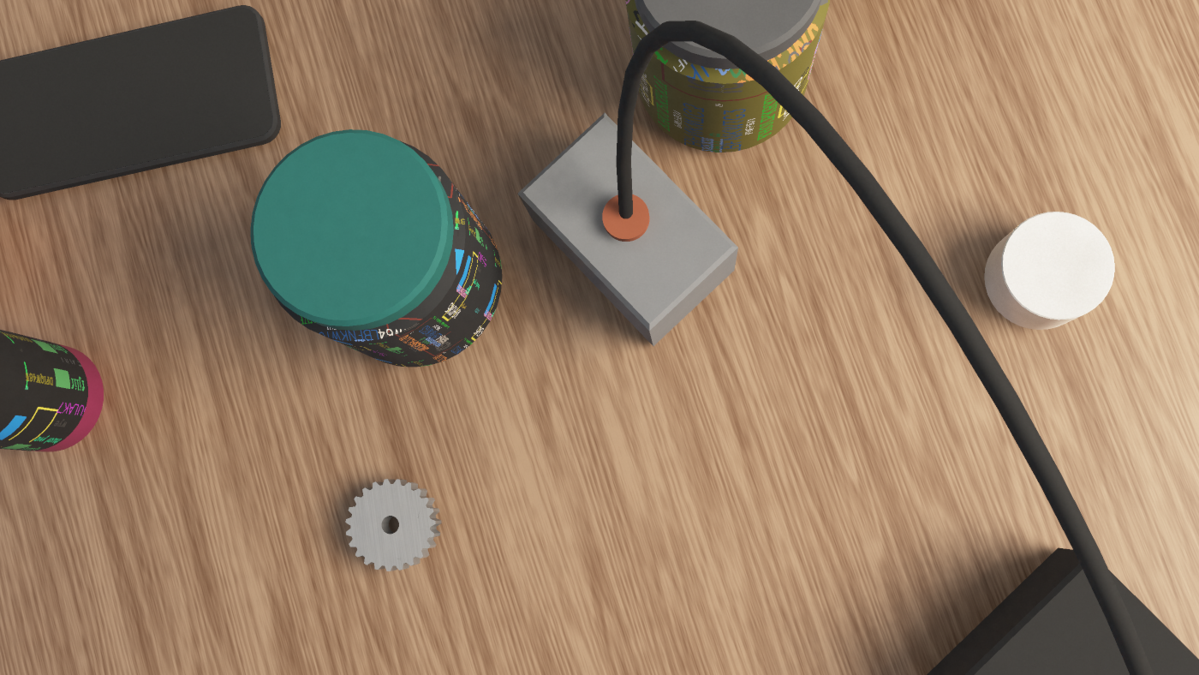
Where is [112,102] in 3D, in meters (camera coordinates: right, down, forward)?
(-0.245, -0.118, 0.580)

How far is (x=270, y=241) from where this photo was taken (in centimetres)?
45.0

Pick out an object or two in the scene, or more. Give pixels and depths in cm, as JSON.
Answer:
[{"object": "cylinder", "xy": [1049, 271], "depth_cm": 50.8}, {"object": "gear", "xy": [378, 530], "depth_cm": 53.4}]

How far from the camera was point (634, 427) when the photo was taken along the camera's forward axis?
21.43 inches

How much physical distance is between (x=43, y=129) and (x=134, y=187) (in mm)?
54

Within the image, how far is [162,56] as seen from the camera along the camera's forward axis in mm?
581

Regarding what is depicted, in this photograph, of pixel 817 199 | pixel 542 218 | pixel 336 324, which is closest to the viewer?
pixel 336 324

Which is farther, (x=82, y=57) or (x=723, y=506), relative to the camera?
(x=82, y=57)

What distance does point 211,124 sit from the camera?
57.4 cm

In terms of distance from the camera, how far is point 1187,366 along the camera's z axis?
528 millimetres

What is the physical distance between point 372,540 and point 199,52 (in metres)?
0.260

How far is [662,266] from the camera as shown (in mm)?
498

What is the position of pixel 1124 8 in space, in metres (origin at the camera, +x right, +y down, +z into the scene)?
(0.252, -0.158, 0.553)

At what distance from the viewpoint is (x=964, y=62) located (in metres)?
0.556

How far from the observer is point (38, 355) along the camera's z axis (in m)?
0.518

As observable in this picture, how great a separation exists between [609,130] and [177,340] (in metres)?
0.239

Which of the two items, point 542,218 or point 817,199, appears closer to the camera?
point 542,218

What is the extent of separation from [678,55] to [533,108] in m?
0.131
